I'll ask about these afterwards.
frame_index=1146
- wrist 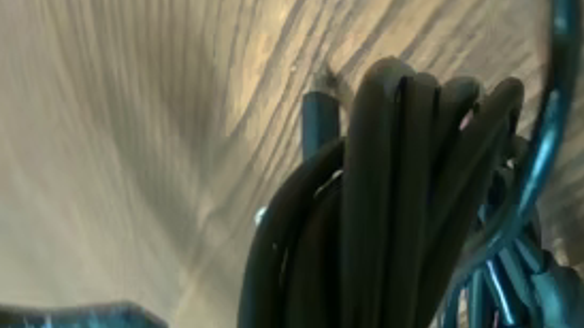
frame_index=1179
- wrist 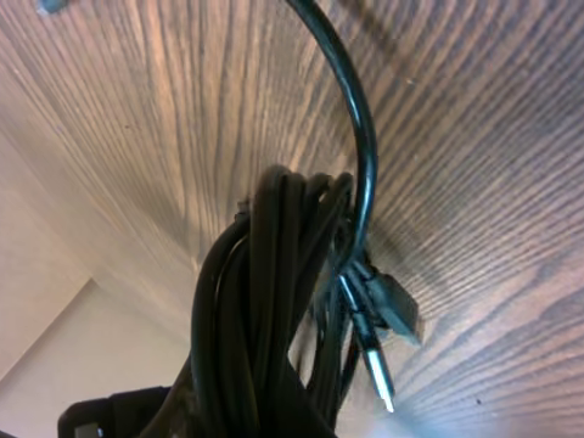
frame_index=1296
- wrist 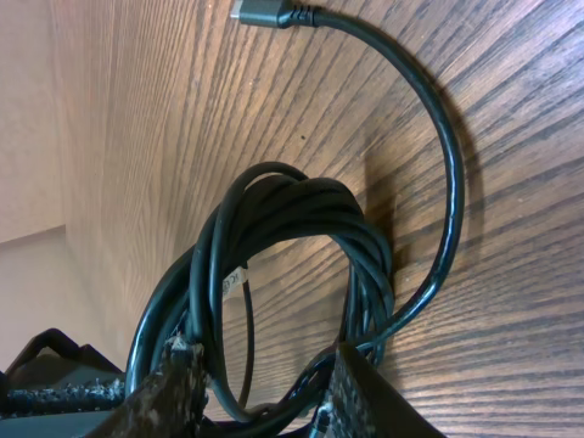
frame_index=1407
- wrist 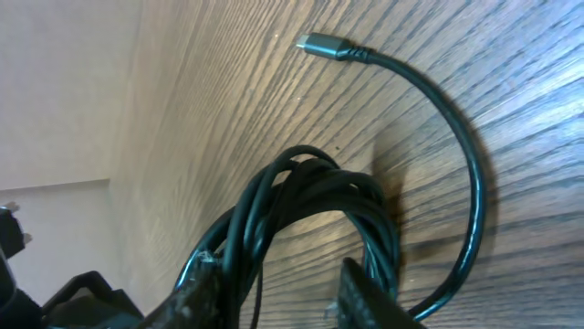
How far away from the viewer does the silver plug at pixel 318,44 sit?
15.0 cm
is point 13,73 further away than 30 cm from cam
yes
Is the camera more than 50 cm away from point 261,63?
no
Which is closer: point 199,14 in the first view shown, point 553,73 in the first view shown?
point 553,73 in the first view shown
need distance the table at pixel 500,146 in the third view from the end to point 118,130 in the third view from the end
18.7 cm
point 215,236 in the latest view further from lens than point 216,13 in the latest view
no
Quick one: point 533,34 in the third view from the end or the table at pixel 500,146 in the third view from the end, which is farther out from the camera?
the table at pixel 500,146 in the third view from the end
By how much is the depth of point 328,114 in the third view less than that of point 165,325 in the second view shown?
69.7 cm
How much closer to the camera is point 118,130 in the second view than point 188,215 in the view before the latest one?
7.9 cm
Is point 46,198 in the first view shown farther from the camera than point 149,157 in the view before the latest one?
yes
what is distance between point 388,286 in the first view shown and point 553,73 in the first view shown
8.3 cm
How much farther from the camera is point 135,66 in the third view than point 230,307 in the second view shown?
21.4 cm
